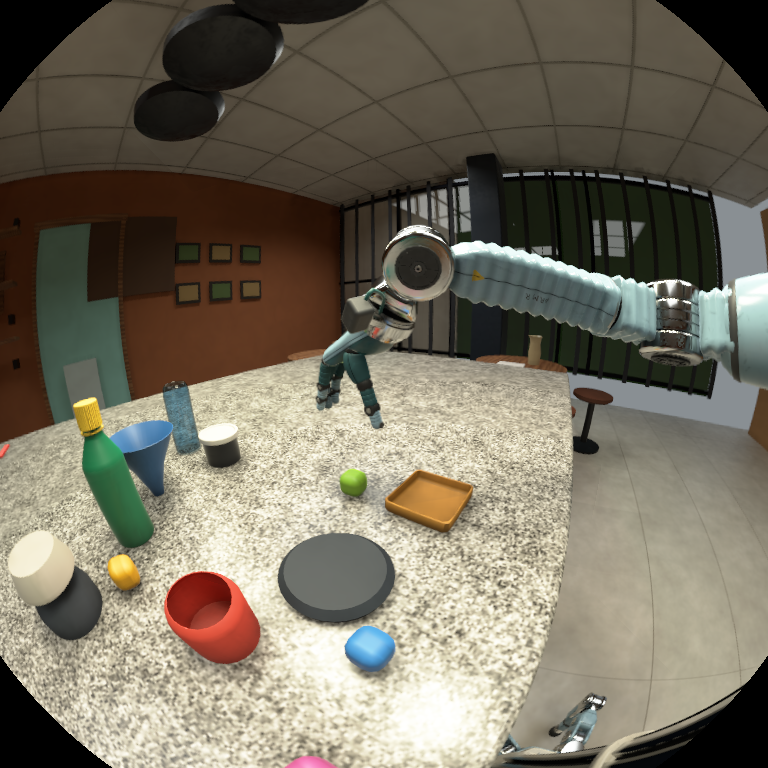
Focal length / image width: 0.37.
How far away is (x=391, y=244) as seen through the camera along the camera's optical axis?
223 millimetres

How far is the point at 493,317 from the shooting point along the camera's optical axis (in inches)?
125.65

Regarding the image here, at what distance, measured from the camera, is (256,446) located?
1.634ft

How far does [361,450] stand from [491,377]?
685 mm

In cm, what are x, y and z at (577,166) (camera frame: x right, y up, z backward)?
(254.9, 286.6, -232.2)

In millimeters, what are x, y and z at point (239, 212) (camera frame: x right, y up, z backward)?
(-2139, 2539, -3284)

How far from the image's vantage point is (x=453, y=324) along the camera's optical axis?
386.1 centimetres

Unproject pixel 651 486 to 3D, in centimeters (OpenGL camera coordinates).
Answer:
(209.4, -80.2, -140.8)

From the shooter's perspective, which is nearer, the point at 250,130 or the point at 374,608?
the point at 374,608

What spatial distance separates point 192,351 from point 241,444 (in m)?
3.577

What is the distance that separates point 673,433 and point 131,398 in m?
6.597

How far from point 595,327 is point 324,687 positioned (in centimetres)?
40.9

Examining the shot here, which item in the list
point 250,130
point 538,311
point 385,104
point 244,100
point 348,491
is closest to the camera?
point 538,311

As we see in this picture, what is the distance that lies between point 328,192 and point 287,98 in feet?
8.635

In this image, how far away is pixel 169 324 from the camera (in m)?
2.851

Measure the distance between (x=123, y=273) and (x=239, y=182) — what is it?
7.126 feet

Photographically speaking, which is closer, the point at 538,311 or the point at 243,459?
the point at 538,311

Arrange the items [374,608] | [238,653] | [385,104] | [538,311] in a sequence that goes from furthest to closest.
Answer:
[385,104] → [538,311] → [374,608] → [238,653]

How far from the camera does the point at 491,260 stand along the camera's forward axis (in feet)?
0.733

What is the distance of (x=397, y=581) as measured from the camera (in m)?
0.229

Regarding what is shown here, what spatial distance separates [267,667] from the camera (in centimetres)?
12.7

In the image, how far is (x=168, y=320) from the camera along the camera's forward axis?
2829 mm

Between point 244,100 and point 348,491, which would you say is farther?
point 244,100
